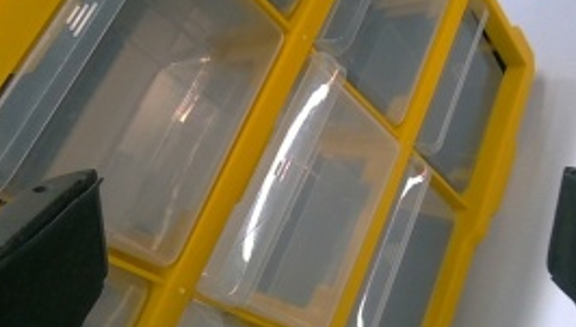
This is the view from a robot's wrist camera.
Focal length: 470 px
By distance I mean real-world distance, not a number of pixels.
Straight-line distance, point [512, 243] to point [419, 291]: 0.08 m.
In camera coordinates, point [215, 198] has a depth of 0.19 m.
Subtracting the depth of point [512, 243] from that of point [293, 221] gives -0.10 m.
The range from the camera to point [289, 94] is 0.21 m.
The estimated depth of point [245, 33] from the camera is 0.20 m.
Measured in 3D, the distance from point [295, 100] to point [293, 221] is 0.06 m.
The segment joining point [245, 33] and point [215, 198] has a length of 0.07 m.
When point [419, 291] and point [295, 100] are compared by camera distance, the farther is point [419, 291].
